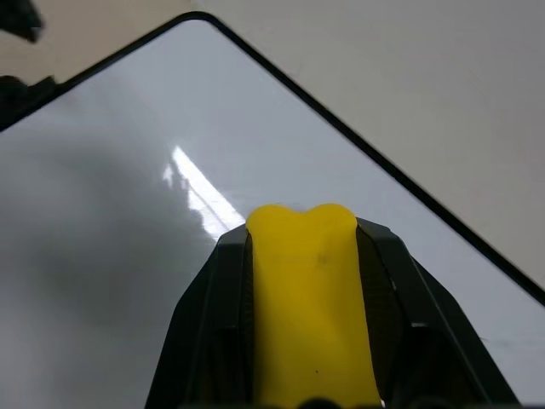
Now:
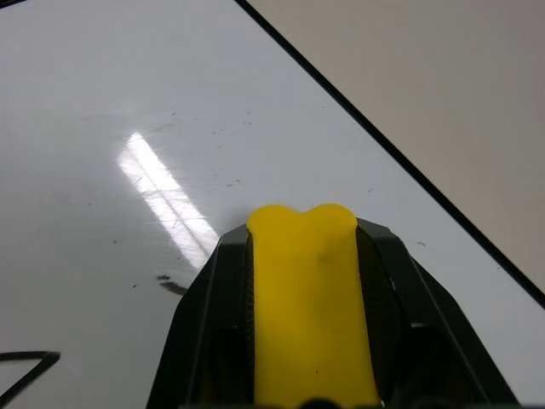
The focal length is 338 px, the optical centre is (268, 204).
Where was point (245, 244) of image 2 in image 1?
on the gripper
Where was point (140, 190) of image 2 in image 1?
hidden
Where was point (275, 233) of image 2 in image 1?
moved
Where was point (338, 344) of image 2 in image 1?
moved
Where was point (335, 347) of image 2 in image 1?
moved
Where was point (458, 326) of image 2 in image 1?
on the gripper
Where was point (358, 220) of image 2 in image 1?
on the gripper
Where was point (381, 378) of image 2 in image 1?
on the gripper
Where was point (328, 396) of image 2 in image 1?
on the gripper
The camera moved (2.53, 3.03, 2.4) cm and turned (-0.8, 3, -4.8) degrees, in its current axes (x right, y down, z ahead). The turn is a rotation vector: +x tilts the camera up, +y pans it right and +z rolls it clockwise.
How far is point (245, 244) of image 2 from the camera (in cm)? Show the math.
Same point in image 1: it moves with the camera, so can't triangulate
Estimated depth ≈ 8.1 cm
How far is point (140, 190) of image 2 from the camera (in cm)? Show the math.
Same point in image 1: hidden, so can't triangulate
Estimated depth ≈ 12.1 cm
